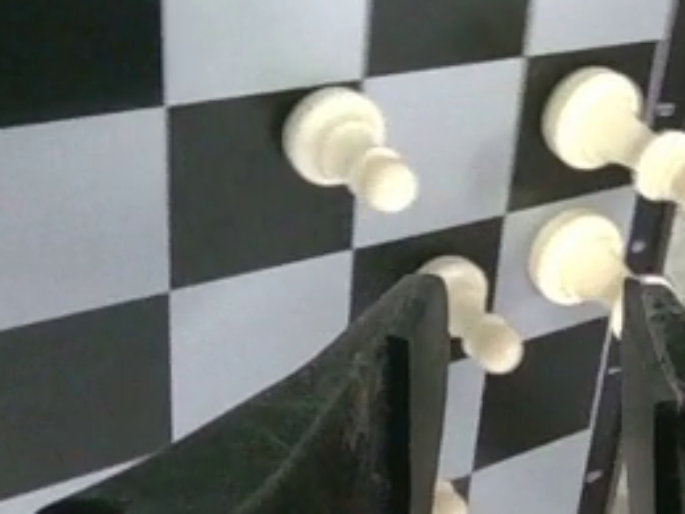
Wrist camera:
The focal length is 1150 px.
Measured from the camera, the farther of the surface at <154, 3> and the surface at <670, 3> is the surface at <670, 3>.
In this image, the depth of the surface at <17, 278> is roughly eighteen centimetres.
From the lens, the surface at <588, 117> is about twenty centimetres away.
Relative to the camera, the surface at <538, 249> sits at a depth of twenty-two centimetres.
